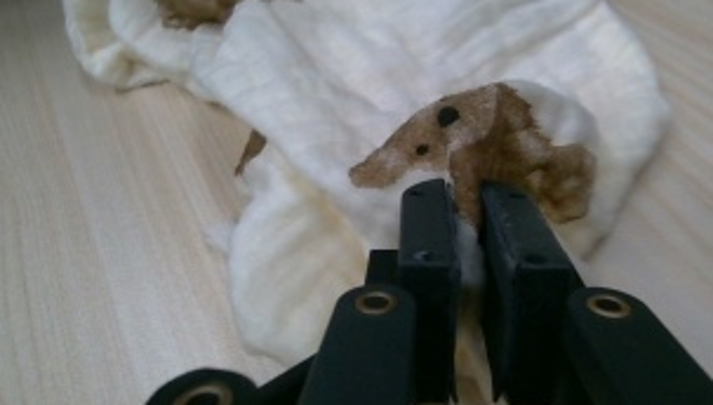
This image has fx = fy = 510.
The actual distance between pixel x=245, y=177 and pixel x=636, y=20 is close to 15.3 cm.
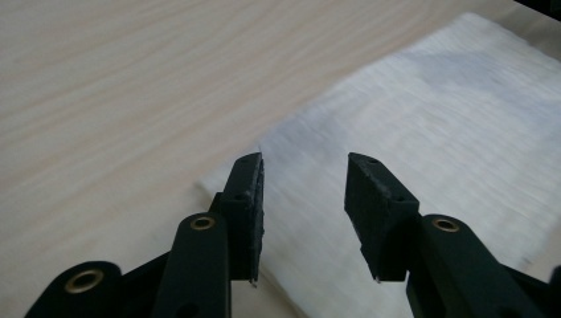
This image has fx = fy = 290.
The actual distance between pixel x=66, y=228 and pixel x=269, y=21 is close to 21.5 cm.
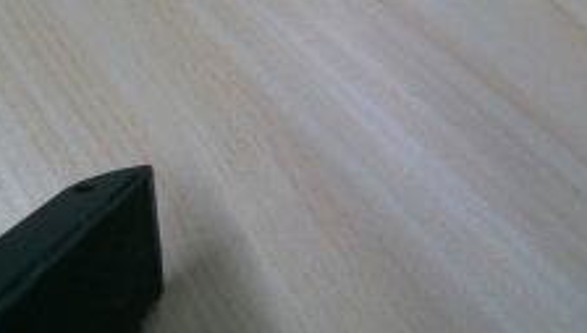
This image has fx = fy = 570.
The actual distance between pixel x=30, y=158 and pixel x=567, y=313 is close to 10.3 cm.
